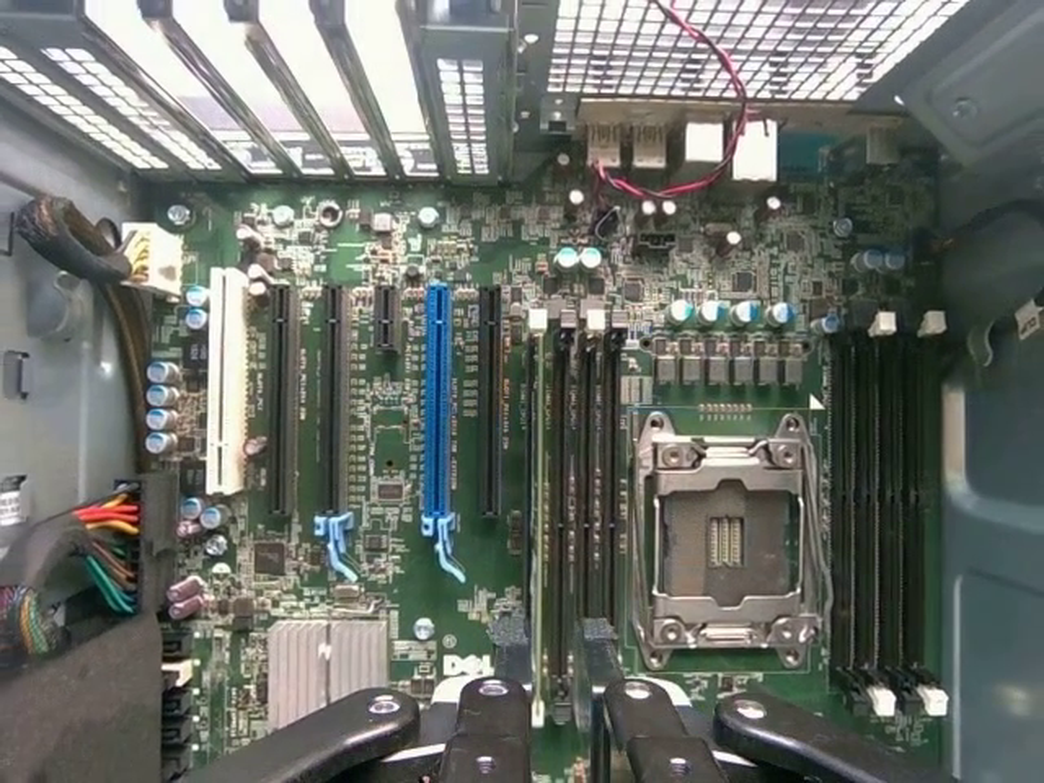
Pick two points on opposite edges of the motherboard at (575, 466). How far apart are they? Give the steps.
Real size ≈ 31.0 cm
Edges: (177, 470), (934, 464)
Apparent size = √((934 - 177)² + (470 - 464)²) = 757 px
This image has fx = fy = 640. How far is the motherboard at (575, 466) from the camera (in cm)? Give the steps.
Depth = focal length × real size / apparent size = 640 × 31.0 / 757 = 26.2 cm
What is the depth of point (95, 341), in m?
0.236
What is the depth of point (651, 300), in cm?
26.5
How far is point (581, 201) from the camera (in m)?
0.254
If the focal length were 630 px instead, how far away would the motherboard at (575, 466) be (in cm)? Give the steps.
Depth = focal length × real size / apparent size = 630 × 31.0 / 757 = 25.8 cm
